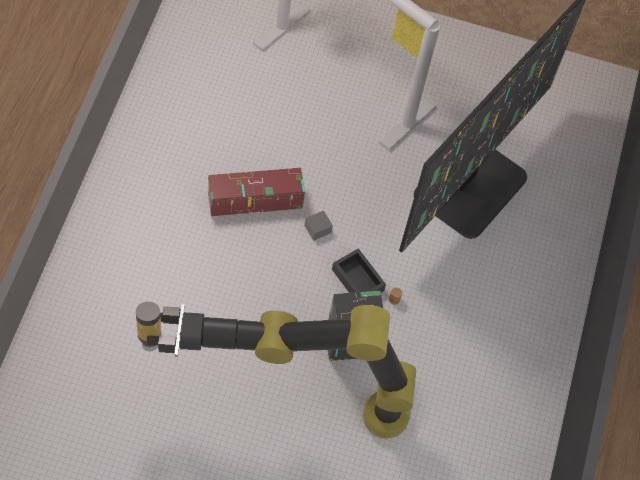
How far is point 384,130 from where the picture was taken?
3.086 m

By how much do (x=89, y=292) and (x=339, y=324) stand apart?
0.629m

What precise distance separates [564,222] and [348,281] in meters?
0.501

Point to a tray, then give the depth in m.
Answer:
[357,273], 2.908 m

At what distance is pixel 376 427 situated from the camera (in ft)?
8.910

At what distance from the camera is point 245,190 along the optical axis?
2.901 metres

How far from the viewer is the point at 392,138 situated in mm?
3064

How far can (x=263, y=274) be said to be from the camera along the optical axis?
9.486 feet

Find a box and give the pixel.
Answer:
(256, 191)

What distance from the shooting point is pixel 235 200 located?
2902 millimetres

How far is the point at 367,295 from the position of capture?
2.686m

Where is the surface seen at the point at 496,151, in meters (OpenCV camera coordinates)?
(0.384, -0.192, 3.074)

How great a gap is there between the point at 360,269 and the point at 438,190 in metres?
0.263

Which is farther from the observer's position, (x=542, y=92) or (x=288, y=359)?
(x=542, y=92)

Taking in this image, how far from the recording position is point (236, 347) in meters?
2.537

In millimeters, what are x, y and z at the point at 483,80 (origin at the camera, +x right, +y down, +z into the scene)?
(367, -358, 3174)

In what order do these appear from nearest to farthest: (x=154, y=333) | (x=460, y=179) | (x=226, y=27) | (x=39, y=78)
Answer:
(x=154, y=333)
(x=460, y=179)
(x=226, y=27)
(x=39, y=78)

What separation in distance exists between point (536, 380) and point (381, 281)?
36.8 centimetres

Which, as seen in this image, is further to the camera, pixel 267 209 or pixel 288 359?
pixel 267 209
